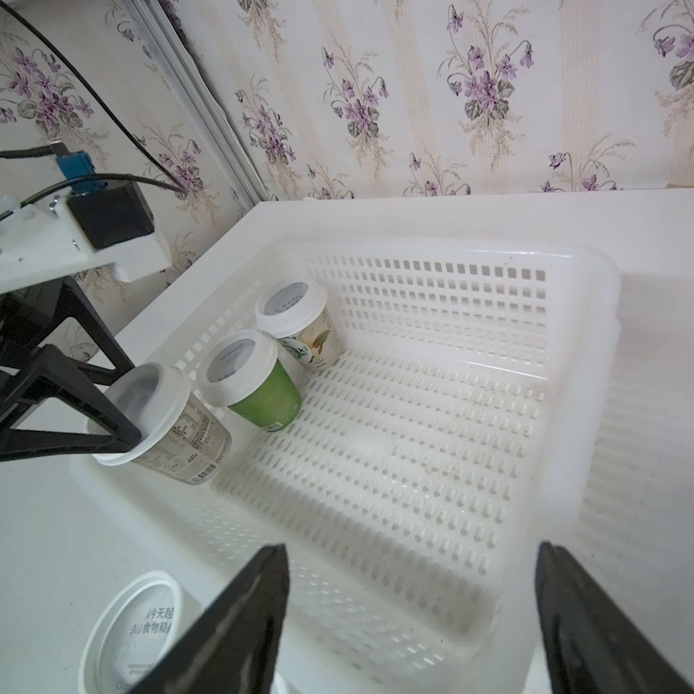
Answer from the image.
Prompt: Please work out how wide the yogurt cup at column 291, row 309 is.
1) 3.1 cm
2) 6.0 cm
Response: 2)

Prompt: what is distance of the yogurt cup at column 291, row 309 to the camera
1) 9.7 cm
2) 70.9 cm
3) 36.6 cm
4) 18.9 cm
Response: 3)

